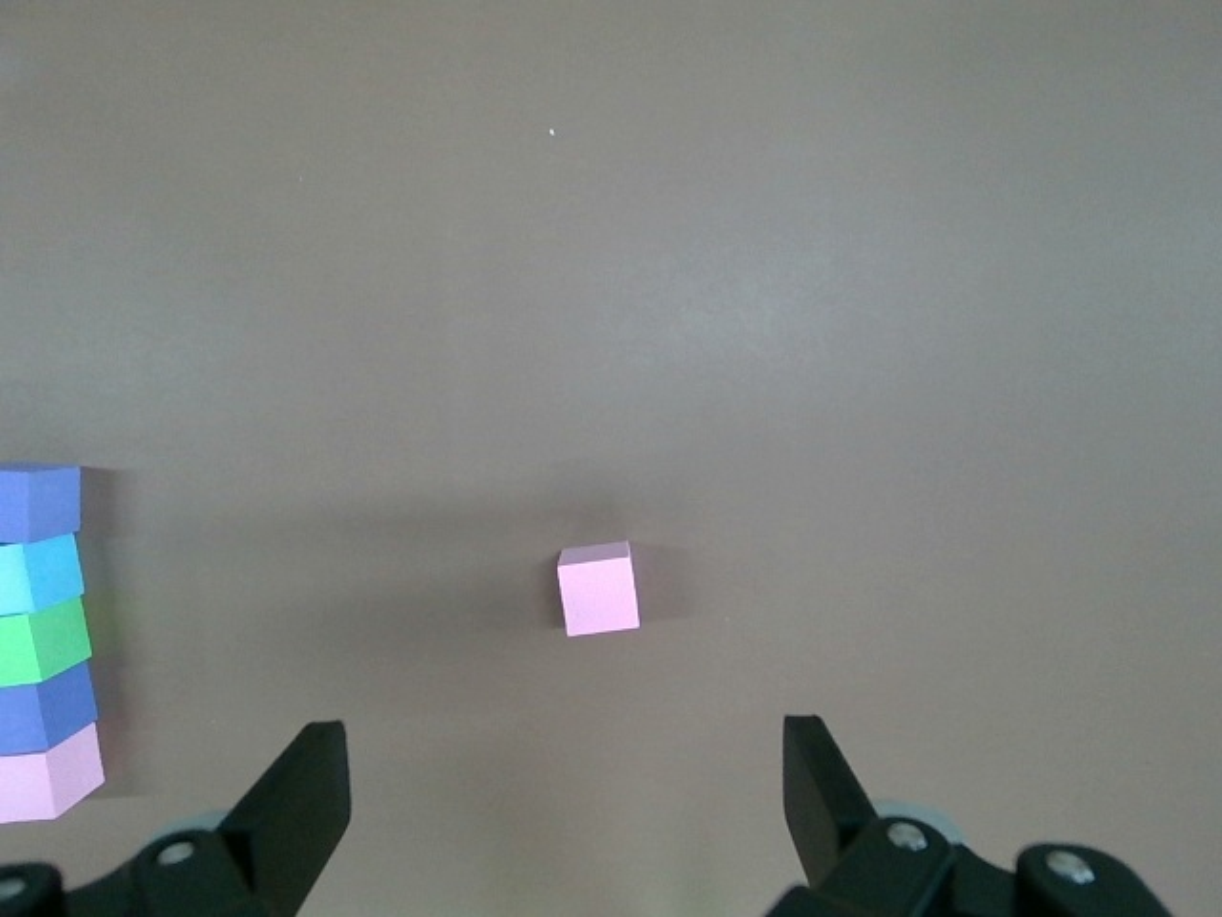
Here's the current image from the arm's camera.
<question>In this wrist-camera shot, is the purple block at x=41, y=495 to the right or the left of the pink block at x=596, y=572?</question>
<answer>left</answer>
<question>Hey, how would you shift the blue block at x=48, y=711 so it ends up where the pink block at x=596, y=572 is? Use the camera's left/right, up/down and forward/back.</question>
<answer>right 18.7 inches; up 5.0 inches; back 1.1 inches</answer>
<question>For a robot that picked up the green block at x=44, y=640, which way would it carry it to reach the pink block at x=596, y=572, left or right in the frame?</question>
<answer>right</answer>
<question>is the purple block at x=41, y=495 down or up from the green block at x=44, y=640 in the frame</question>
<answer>up</answer>
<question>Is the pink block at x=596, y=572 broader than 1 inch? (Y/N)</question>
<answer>Y</answer>
